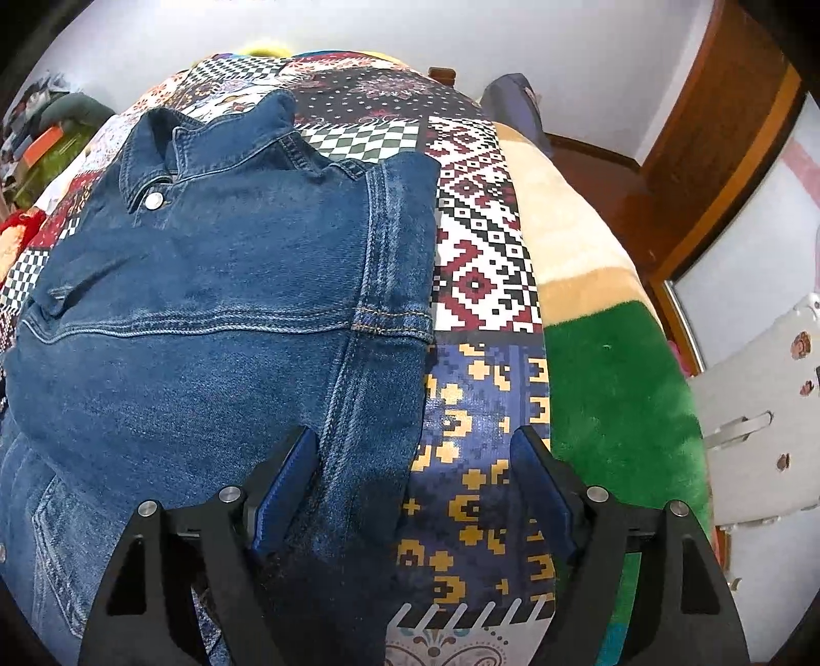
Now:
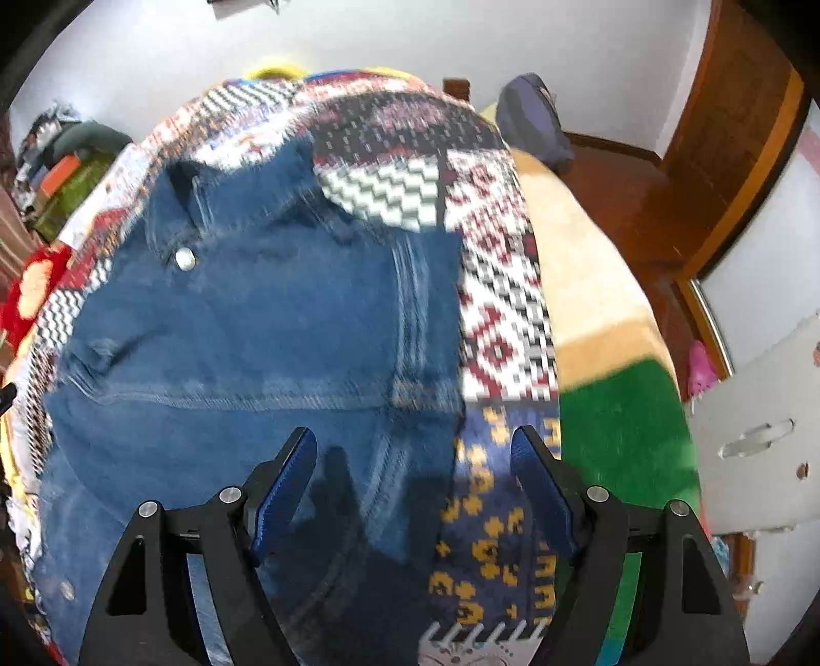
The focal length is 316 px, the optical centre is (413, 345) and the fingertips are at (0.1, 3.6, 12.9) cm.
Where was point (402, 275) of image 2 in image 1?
[374, 197]
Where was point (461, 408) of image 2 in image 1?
[431, 336]
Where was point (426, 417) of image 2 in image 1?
[390, 342]
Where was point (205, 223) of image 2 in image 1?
[179, 168]
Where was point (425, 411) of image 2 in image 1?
[389, 335]
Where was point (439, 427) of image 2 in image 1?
[405, 353]
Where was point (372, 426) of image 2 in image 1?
[329, 351]
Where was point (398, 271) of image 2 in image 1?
[370, 194]
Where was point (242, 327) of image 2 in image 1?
[203, 258]
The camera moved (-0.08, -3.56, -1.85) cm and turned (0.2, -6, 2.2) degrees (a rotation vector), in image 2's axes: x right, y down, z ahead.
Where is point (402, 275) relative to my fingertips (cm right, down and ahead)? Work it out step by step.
In image 1: (374, 197)
Lens distortion: too large to triangulate
Depth ≈ 19.0 cm
Right of the camera = (x - centre x) × depth / focal length = (402 - 413) × 19.0 / 316 = -0.7 cm
Down from the camera = (y - centre y) × depth / focal length = (275 - 345) × 19.0 / 316 = -4.2 cm
Offset = (right, down, depth) - fingertips = (-0.7, -4.2, 19.0) - (0.1, 3.6, 12.9) = (-0.8, -7.8, 6.1) cm
Between the fingers? no
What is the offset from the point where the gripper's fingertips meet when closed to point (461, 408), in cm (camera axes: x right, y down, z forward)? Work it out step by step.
In image 1: (431, 336)
Lens distortion: small
Corrected for the turn = (431, 336) rotated by (-0.2, 6, -2.2) degrees = (464, 336)
Shift in y = 336 - 408 = -72 px
Pixels from centre = 336 - 345 = -9 px
Depth = (focal length × move down - pixels from centre × move ahead) / shift = (316 × (-3.56) - (-9) × (-1.85)) / (-72) = (-1124.96 - 16.65) / (-72) = -1141.61 / (-72) = 15.9 cm
Right of the camera = (x - centre x) × depth / focal length = (461 - 413) × 15.9 / 316 = 2.4 cm
Down from the camera = (y - centre y) × depth / focal length = (408 - 345) × 15.9 / 316 = 3.2 cm
Offset = (right, down, depth) - fingertips = (2.4, 3.2, 15.9) - (0.1, 3.6, 12.9) = (2.3, -0.4, 3.0) cm
Between the fingers? no
